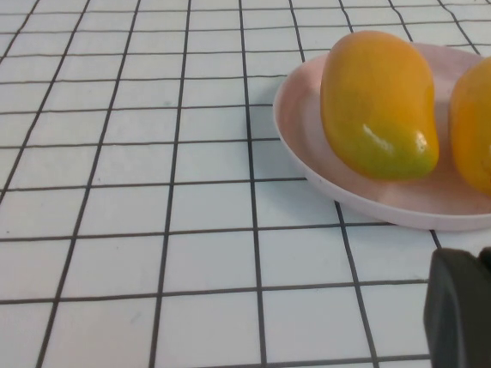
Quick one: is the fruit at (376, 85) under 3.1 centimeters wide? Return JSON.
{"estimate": false}

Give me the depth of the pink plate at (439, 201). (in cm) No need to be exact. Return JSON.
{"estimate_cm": 30}

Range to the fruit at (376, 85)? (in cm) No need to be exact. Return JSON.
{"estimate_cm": 29}

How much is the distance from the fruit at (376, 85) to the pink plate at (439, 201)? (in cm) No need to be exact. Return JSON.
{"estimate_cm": 8}

